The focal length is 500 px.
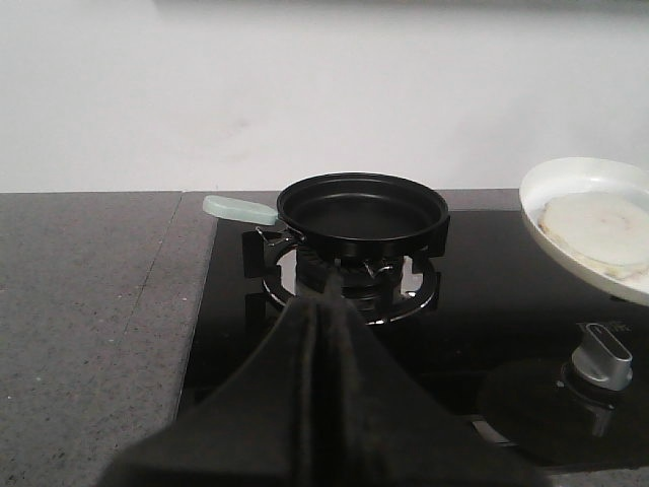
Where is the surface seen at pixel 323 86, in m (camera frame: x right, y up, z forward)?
(-0.002, 0.190, 0.704)

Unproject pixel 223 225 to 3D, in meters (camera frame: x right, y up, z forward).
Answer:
(-0.130, -0.006, 0.635)

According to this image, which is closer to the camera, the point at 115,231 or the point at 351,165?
the point at 115,231

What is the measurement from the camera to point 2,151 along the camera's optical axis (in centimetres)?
69.4

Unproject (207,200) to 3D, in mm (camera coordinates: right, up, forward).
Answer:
(-93, 16, 392)

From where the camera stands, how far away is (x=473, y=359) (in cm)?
40.9

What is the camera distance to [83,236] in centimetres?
60.1

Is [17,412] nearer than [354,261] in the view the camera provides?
Yes

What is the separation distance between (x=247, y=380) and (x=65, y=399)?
1.136 ft

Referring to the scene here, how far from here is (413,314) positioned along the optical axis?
0.463m

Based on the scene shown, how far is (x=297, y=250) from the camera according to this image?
496 mm

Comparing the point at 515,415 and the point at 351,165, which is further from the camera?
the point at 351,165

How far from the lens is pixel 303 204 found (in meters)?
0.531

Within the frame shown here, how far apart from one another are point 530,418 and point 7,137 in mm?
716

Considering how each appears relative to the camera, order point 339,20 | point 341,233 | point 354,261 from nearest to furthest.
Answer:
point 354,261 → point 341,233 → point 339,20

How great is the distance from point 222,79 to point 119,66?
0.439 feet

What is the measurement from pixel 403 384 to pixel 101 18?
0.688 metres

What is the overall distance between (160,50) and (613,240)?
56.9 cm

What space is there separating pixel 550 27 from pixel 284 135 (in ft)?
1.319

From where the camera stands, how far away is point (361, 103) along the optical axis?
28.36 inches

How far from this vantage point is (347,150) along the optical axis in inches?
29.49

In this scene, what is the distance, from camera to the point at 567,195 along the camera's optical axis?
460mm

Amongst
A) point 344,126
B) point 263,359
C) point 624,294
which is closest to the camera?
point 263,359
